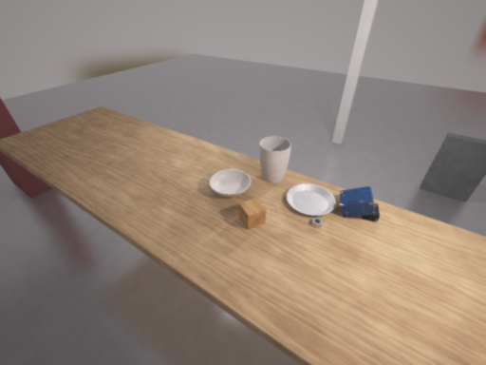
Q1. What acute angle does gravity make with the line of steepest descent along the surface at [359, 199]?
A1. 65°

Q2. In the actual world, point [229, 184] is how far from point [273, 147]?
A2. 19.8 cm

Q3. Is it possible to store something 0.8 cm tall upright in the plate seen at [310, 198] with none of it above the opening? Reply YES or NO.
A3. YES

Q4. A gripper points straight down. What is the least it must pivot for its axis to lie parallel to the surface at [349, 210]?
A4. 1°

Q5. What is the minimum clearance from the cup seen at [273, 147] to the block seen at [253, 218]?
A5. 13.6 cm

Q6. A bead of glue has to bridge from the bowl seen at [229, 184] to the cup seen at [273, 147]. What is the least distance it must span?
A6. 4.9 cm

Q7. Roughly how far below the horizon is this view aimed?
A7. 37°

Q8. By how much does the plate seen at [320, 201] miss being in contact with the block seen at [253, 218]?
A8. 9.4 cm

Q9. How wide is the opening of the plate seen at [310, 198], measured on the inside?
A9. 13.9 cm

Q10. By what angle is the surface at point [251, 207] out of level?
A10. 0°

